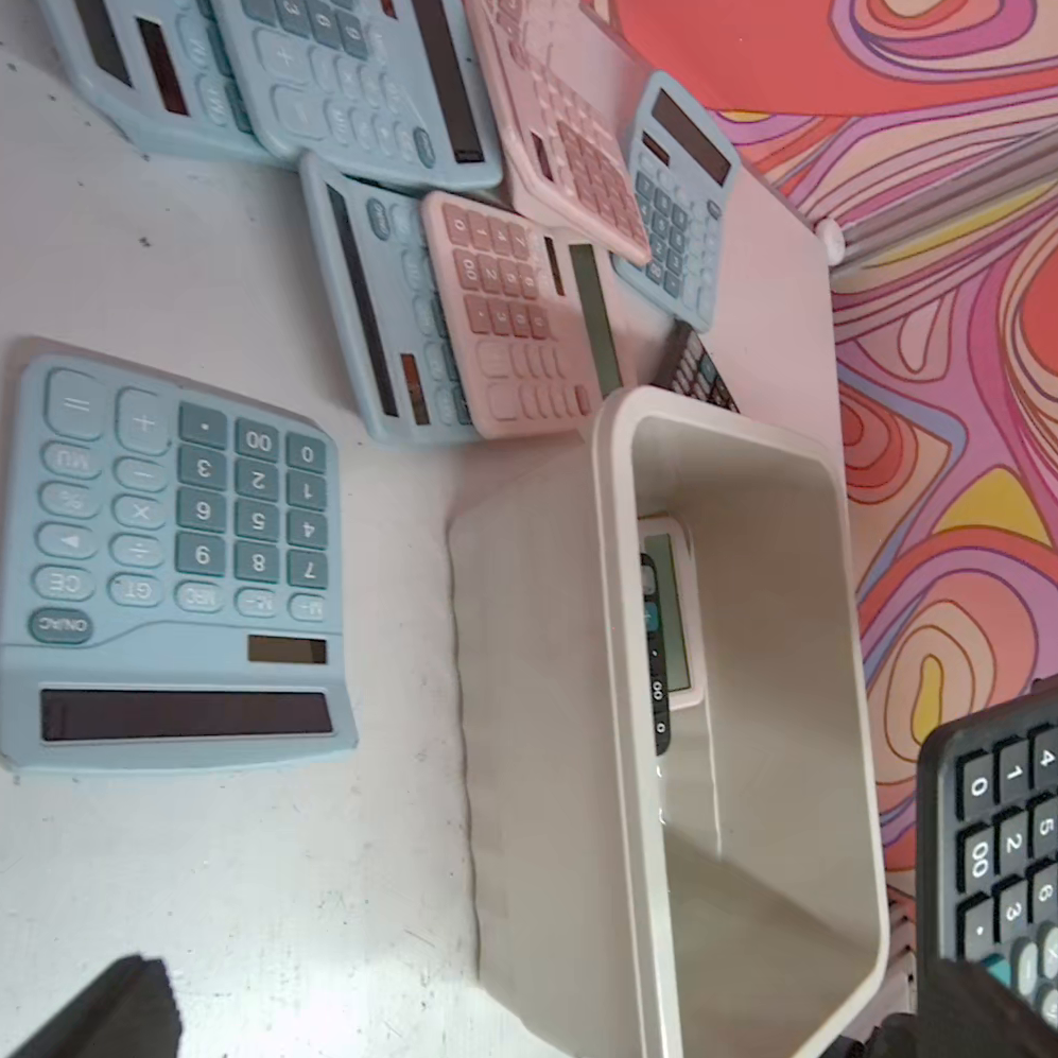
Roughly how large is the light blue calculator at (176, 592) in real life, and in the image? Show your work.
Real size ≈ 14.2 cm
Endpoints: (176, 385), (176, 770)
Apparent size = 770 − 385 = 385 px
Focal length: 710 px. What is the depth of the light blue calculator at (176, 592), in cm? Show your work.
Distance = focal length × real size ÷ apparent size = 710 × 14.2 ÷ 385 = 26.2 cm
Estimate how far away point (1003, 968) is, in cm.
23.0
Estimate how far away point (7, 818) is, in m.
0.243
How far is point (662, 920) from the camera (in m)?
0.268
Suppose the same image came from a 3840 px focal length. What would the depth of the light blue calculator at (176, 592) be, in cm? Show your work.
Distance = focal length × real size ÷ apparent size = 3840 × 14.2 ÷ 385 = 141.6 cm
